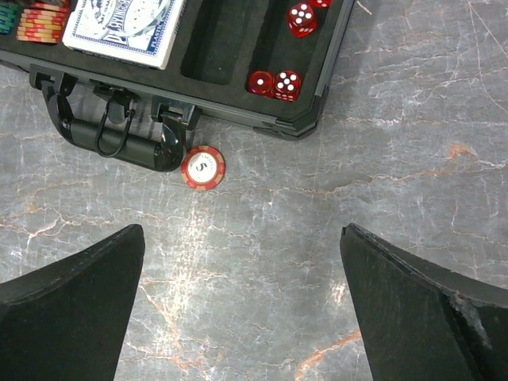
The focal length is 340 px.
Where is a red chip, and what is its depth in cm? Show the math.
Pixel: (203, 164)
Endpoints: (193, 188), (213, 148)
Size in pixels = √((213 − 193)² + (188 − 148)²) = 45 px
Real size ≈ 4.0 cm
Depth = focal length × real size / size in pixels = 340 × 4.0 / 45 = 30.2 cm
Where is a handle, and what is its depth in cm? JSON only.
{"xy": [140, 151], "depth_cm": 29.3}
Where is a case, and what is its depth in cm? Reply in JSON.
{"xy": [236, 40], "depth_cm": 27.2}
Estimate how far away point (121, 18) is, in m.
0.26
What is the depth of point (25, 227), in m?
0.34
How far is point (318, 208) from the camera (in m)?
0.28
